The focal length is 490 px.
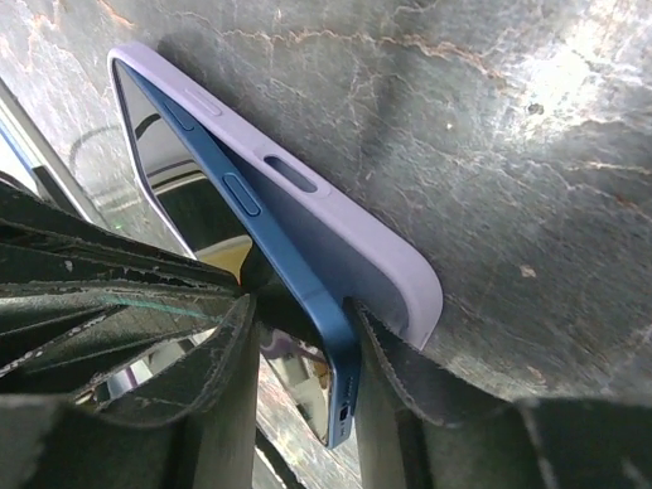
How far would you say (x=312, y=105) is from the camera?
0.13m

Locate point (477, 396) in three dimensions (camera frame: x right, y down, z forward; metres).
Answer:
(0.023, 0.023, 0.076)

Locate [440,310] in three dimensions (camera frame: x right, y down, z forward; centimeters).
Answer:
(2.9, 1.7, 12.5)

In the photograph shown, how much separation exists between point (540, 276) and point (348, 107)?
5.8 cm

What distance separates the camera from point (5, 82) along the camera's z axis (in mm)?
408

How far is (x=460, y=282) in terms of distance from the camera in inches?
4.61

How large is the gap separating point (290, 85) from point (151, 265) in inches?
2.44

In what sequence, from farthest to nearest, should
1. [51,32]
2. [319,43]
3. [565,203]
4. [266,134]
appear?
[51,32] → [266,134] → [319,43] → [565,203]

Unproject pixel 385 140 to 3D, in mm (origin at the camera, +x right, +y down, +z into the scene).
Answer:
(14, -24, 115)

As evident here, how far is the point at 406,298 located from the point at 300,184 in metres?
0.04

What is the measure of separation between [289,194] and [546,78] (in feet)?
0.23

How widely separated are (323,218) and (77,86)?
0.697 feet

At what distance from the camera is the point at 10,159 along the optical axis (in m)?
0.55

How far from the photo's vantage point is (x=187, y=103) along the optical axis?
151 millimetres

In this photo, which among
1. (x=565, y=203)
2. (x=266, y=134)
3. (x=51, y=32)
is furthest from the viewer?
(x=51, y=32)

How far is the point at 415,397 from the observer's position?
75mm

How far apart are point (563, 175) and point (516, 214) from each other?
1.3 centimetres

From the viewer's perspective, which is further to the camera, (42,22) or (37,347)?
(42,22)

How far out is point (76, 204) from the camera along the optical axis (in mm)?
401

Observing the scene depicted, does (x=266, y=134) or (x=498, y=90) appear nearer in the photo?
(x=498, y=90)

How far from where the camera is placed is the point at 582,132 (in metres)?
0.08

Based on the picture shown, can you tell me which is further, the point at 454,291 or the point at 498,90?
the point at 454,291

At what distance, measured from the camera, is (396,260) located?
0.12 m
